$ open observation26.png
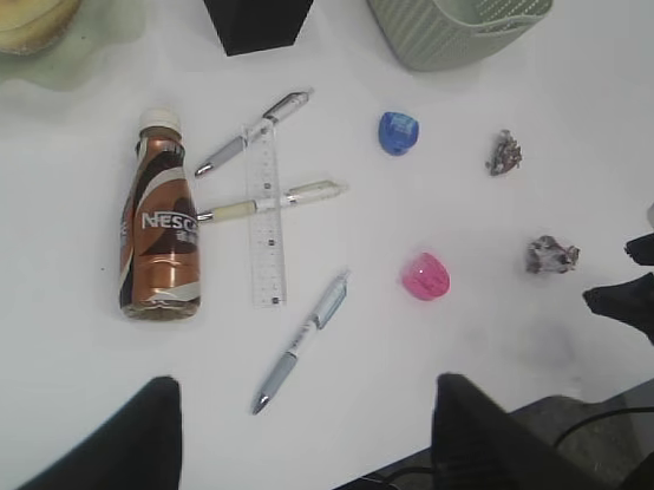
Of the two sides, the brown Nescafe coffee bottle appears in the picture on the left.
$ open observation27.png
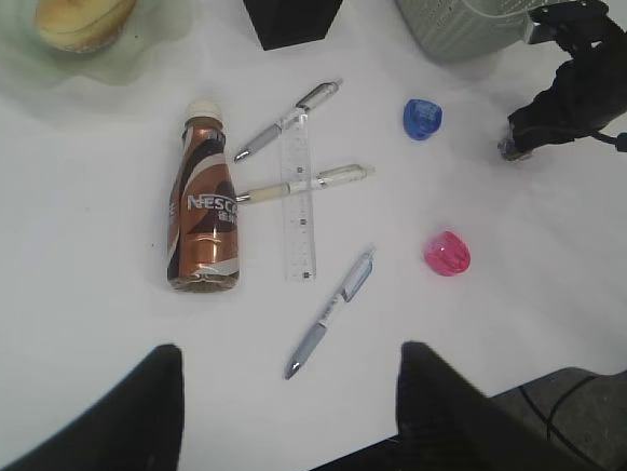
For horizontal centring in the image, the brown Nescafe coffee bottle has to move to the right.
